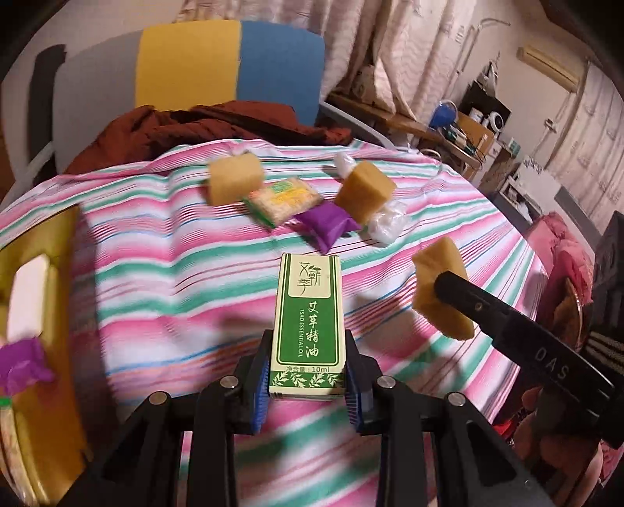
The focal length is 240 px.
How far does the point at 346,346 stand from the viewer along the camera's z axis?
0.333ft

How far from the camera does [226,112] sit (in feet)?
1.378

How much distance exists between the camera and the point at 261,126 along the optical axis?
0.447 metres

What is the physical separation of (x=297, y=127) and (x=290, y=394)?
23.01 inches

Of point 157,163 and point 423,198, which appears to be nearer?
point 157,163

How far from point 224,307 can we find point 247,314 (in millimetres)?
20

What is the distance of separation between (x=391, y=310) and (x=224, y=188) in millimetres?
219

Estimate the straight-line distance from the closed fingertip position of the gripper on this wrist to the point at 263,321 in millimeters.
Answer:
61

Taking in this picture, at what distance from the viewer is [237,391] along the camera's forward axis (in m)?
0.074

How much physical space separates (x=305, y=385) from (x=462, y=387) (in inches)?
7.46

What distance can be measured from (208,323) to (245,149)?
27.5cm

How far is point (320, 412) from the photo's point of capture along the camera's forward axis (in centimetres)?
14.4

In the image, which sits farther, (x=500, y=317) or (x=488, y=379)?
(x=488, y=379)

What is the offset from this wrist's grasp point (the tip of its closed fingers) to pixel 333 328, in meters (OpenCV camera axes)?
(0.012, -0.011, -0.030)

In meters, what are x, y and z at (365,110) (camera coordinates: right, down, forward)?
(0.267, -0.739, 0.891)

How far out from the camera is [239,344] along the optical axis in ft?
0.539

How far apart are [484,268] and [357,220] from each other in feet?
0.806

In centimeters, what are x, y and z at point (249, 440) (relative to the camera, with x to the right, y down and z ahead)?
(-3.7, 10.8, 12.4)

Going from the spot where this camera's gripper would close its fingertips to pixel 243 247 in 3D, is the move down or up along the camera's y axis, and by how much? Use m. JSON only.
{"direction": "up", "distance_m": 0.059}

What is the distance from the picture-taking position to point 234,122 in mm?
435

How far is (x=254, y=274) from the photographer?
0.209 m

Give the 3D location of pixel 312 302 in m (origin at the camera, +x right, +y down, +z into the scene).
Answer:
(0.003, 0.013, 0.108)

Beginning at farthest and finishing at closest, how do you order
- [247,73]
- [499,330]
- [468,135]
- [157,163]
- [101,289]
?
[468,135], [247,73], [157,163], [101,289], [499,330]

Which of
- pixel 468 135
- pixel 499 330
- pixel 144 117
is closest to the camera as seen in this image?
pixel 499 330

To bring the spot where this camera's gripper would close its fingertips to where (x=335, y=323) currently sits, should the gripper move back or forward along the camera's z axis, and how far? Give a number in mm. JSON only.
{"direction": "back", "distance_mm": 29}

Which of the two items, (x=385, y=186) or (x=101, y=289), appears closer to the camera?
(x=101, y=289)

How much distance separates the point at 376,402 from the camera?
0.071 meters
